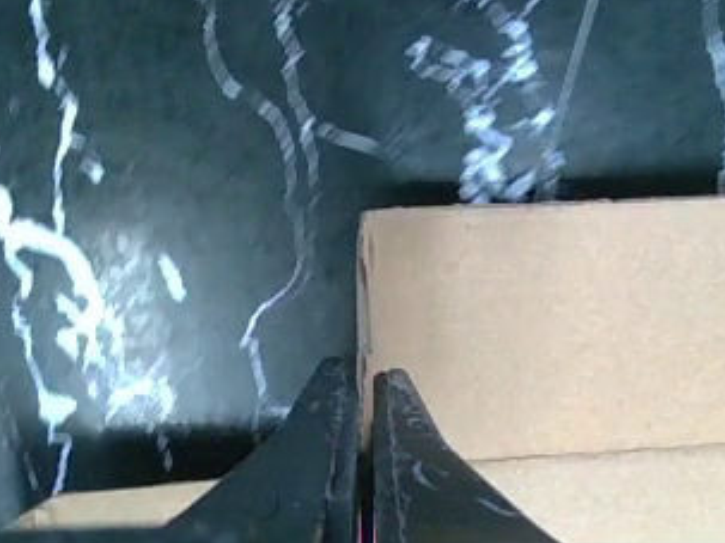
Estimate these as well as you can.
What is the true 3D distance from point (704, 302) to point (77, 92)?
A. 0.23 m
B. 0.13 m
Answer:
B
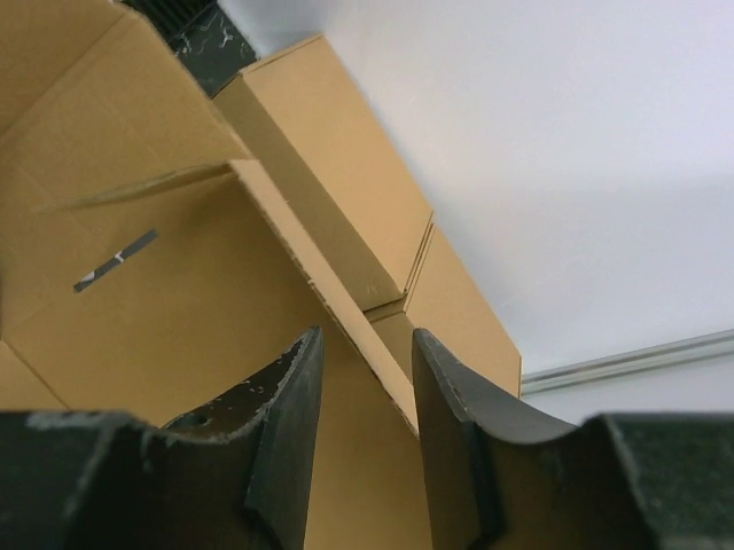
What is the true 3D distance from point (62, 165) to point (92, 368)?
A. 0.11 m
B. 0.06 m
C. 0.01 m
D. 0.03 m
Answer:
A
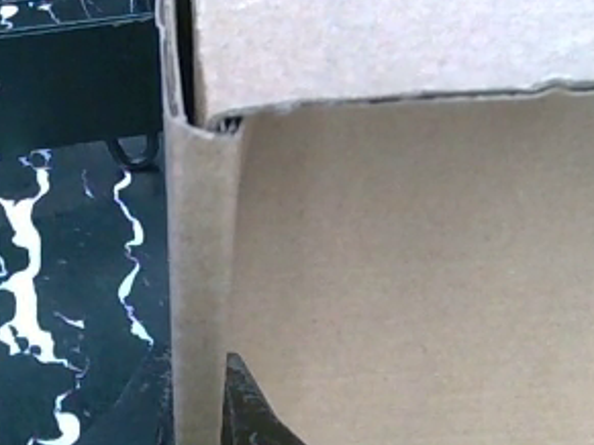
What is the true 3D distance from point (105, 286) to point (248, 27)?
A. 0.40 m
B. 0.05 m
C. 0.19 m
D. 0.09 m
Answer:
C
